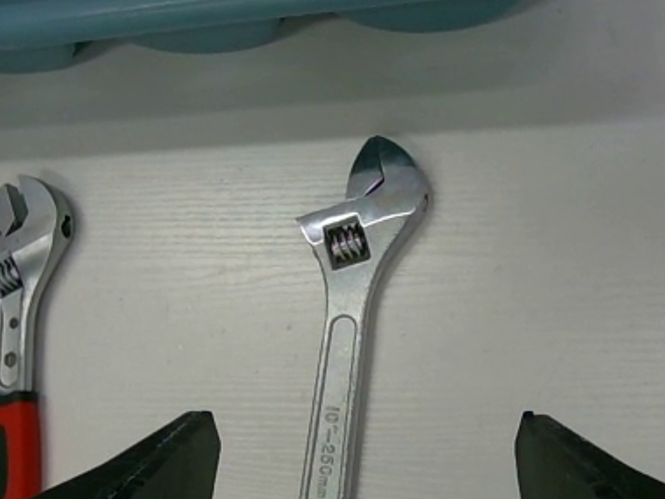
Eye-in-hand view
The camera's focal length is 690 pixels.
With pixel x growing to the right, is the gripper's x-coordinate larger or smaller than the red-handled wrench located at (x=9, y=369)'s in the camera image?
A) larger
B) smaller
A

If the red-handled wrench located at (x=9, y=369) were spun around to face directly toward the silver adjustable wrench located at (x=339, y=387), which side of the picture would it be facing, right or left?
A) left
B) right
B

